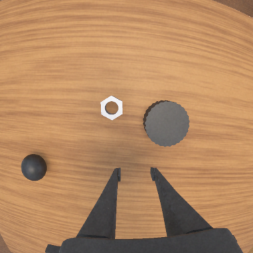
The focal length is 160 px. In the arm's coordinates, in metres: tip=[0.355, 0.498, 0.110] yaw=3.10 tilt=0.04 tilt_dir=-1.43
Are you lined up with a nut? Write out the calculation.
Nut: pixel (108, 114)
Going straight down, the gripper lands at: (132, 145)
Gap right in the picture ≈ -0.031 m
Gap up in the picture ≈ 0.044 m
Picture right, in the arm's axes = (cos(yaw), sin(yaw)) = (cos(3.10), sin(3.10)) = (-0.999, 0.042)
Picture up, in the arm's axes = (-sin(yaw), cos(yaw)) = (-0.042, -0.999)
Move = gap right × picture right + gap up × picture up = -0.031 × (-0.999, 0.042) + 0.044 × (-0.042, -0.999) = (0.029, -0.045) m
Target = tip + move = (0.355, 0.498) + (0.029, -0.045) = (0.384, 0.453) m
Length of the move = √(0.029² + (-0.045)²) = 0.054 m
Lined up (within 0.02 m)? 0.054 ≥ 0.02, so no
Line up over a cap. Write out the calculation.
Cap: pixel (166, 122)
Going straight down, the gripper lands at: (132, 145)
Gap right in the picture ≈ 0.039 m
Gap up in the picture ≈ 0.037 m
Picture right, in the arm's axes = (cos(yaw), sin(yaw)) = (cos(3.10), sin(3.10)) = (-0.999, 0.042)
Picture up, in the arm's axes = (-sin(yaw), cos(yaw)) = (-0.042, -0.999)
Move = gap right × picture right + gap up × picture up = 0.039 × (-0.999, 0.042) + 0.037 × (-0.042, -0.999) = (-0.041, -0.035) m
Target = tip + move = (0.355, 0.498) + (-0.041, -0.035) = (0.314, 0.463) m
Length of the move = √((-0.041)² + (-0.035)²) = 0.054 m
Lined up already (within 0.02 m)? 0.054 ≥ 0.02, so no
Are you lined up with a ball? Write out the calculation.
Ball: pixel (33, 167)
Going straight down, the gripper lands at: (132, 145)
Gap right in the picture ≈ -0.132 m
Gap up in the picture ≈ -0.022 m
Picture right, in the arm's axes = (cos(yaw), sin(yaw)) = (cos(3.10), sin(3.10)) = (-0.999, 0.042)
Picture up, in the arm's axes = (-sin(yaw), cos(yaw)) = (-0.042, -0.999)
Move = gap right × picture right + gap up × picture up = -0.132 × (-0.999, 0.042) + (-0.022) × (-0.042, -0.999) = (0.133, 0.016) m
Target = tip + move = (0.355, 0.498) + (0.133, 0.016) = (0.488, 0.514) m
Length of the move = √(0.133² + 0.016²) = 0.134 m
Lined up (within 0.02 m)? 0.134 ≥ 0.02, so no
